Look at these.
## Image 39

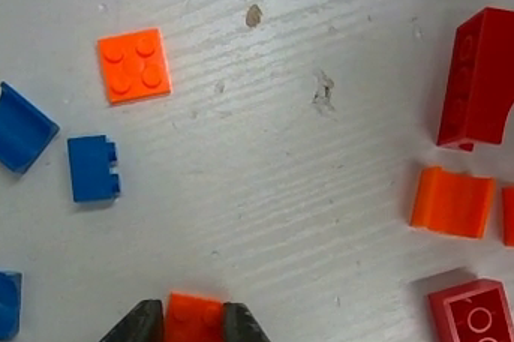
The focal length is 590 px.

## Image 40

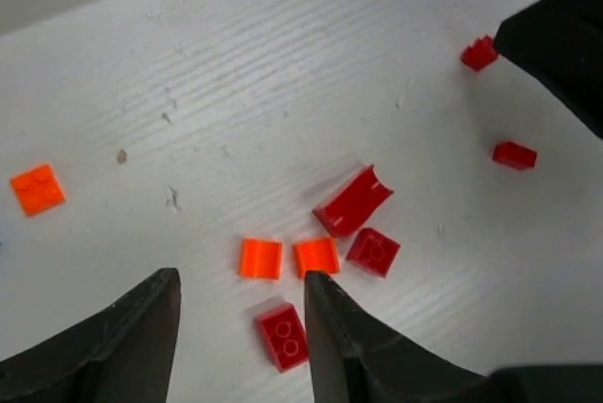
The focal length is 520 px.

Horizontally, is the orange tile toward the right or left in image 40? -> left
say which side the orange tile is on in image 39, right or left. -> right
